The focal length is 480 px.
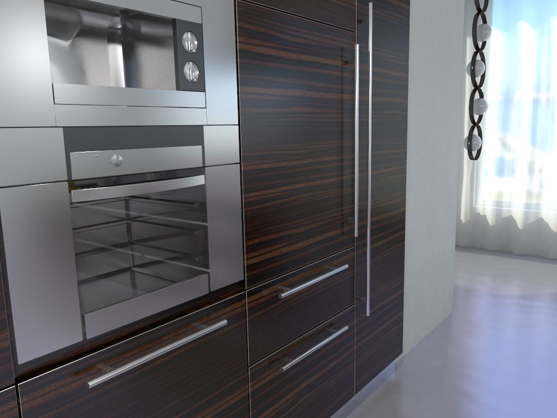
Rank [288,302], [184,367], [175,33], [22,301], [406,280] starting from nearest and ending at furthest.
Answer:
[22,301], [175,33], [184,367], [288,302], [406,280]

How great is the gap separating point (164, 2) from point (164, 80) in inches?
8.7

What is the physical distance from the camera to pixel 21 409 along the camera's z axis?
45.0 inches

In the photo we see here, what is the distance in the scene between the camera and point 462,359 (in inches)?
121

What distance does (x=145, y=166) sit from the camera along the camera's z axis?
1360 millimetres

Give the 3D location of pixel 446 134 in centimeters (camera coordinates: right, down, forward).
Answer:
(119, -53, 342)

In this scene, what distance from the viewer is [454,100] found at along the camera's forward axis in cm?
349

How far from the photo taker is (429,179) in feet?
10.6

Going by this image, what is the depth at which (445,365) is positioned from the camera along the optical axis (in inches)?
118

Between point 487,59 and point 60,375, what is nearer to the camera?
point 60,375

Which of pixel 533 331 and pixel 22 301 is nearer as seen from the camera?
pixel 22 301

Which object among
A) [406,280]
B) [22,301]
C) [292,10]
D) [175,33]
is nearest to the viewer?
[22,301]

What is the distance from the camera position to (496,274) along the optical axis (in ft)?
15.7

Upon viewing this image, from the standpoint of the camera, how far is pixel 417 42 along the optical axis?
289cm

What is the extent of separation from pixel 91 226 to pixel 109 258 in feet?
0.35

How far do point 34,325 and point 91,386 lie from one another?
8.6 inches

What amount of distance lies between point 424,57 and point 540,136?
2.92 metres

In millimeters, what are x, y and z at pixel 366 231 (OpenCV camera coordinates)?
(434, 108, 2370)

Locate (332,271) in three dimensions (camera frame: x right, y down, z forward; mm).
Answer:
(236, 275, 2127)

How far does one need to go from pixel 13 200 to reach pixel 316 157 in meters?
1.23

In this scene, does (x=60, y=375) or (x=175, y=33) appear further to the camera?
(x=175, y=33)

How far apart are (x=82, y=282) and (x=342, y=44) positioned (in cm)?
149

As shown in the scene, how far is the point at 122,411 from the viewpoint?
4.49 feet
